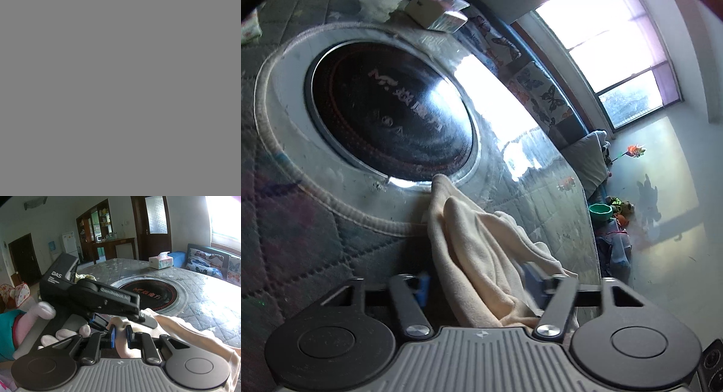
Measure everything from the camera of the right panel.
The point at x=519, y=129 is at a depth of 454mm.
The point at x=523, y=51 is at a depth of 1444mm.
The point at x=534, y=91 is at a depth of 1635mm.
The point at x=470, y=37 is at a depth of 1230mm.
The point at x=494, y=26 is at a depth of 1293mm.
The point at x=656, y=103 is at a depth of 2221mm.
